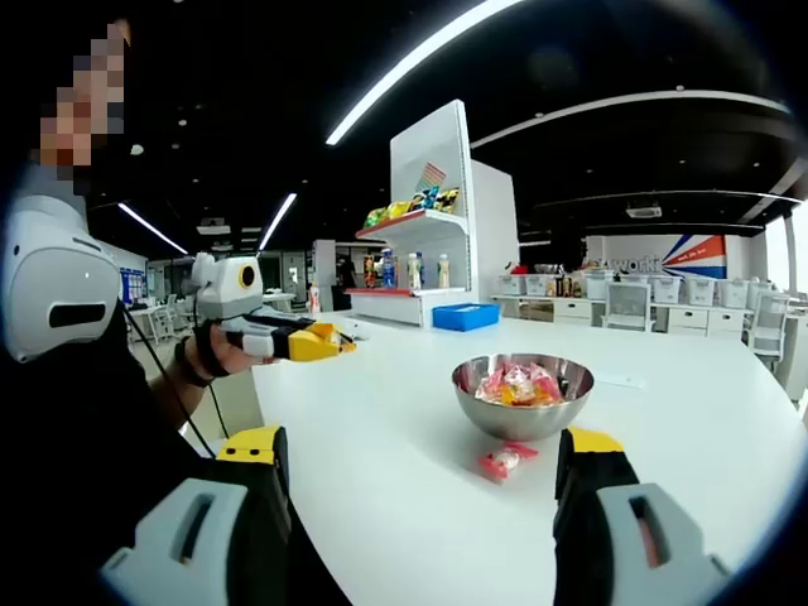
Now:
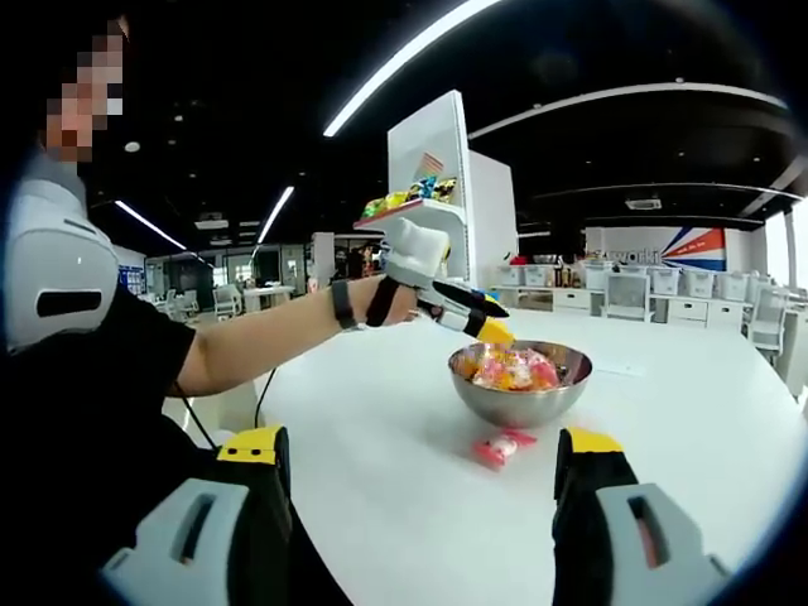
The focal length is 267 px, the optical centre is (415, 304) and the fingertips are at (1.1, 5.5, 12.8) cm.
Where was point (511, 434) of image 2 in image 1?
[513, 447]
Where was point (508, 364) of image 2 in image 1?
[510, 377]
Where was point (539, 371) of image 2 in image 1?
[542, 386]
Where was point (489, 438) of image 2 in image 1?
[491, 451]
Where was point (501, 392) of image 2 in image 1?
[504, 406]
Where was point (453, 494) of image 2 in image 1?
[456, 504]
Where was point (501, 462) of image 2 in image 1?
[504, 475]
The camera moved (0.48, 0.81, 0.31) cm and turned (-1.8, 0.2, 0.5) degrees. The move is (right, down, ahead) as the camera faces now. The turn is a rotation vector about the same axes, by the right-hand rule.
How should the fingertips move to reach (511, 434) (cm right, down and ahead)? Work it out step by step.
Same point in image 1: (513, 447)
Lens distortion: too large to triangulate
Depth ≈ 29.1 cm
Right of the camera ≈ 12.0 cm
Down from the camera ≈ 16.3 cm
From the fingertips = (right, down, depth) - fingertips = (12.0, 16.3, 29.1) - (1.1, 5.5, 12.8) = (10.9, 10.8, 16.3) cm
Between the fingers? no
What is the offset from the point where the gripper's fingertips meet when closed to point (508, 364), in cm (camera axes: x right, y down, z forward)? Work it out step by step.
Same point in image 1: (510, 377)
Lens distortion: small
Without the rotation = (510, 377) rotated by (1.8, -0.2, -0.5) degrees = (509, 367)
Parallax in y = 367 - 364 = 3 px, too small to triangulate
Depth ≈ 36.4 cm
Right of the camera ≈ 13.4 cm
Down from the camera ≈ 8.7 cm
From the fingertips = (right, down, depth) - fingertips = (13.4, 8.7, 36.4) - (1.1, 5.5, 12.8) = (12.3, 3.2, 23.6) cm
Between the fingers? no
